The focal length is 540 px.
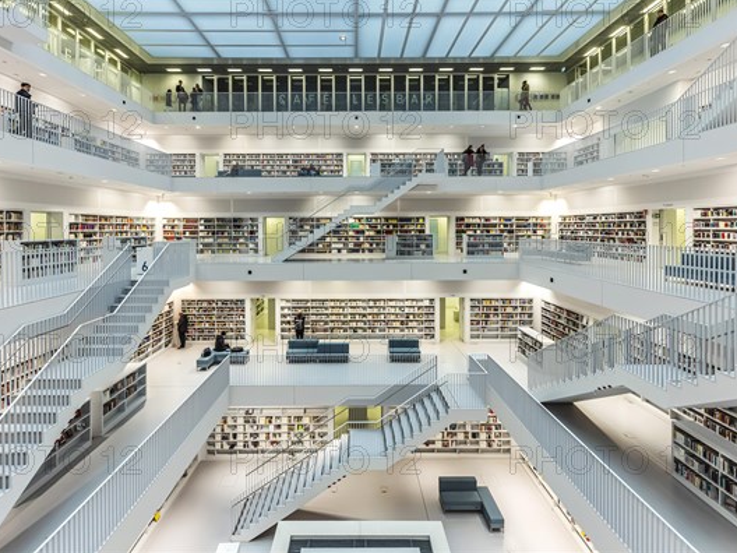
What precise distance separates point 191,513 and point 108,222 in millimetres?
8387

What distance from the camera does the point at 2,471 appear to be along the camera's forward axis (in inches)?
248

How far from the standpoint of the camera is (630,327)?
8216mm

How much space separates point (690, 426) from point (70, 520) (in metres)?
9.26

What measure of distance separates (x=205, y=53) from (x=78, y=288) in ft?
36.9

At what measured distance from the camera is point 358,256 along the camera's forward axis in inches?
718

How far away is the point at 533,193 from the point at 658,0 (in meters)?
6.33

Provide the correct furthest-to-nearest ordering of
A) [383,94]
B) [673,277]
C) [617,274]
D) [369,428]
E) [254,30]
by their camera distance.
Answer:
[383,94]
[254,30]
[369,428]
[617,274]
[673,277]

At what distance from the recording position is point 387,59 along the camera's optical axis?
18404 mm

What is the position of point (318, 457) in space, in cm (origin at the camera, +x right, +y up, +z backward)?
(-114, -414, -1230)

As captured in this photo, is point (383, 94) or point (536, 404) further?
point (383, 94)

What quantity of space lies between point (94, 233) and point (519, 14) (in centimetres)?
1310

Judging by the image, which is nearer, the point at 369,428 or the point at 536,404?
the point at 536,404

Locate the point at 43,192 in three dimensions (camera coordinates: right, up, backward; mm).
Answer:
(-7500, 1952, -12382)

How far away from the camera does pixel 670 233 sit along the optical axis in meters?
13.0

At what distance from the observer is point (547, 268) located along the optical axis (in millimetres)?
13785

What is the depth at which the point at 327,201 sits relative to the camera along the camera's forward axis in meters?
18.8

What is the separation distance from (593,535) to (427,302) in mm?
10848

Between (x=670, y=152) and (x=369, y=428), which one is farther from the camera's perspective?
(x=369, y=428)

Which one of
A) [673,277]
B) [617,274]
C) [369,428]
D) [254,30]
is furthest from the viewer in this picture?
[254,30]

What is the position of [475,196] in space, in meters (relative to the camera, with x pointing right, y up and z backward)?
(3.74, 2.81, -18.80)

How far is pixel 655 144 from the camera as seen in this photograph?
10696 millimetres

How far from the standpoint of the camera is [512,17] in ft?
48.9
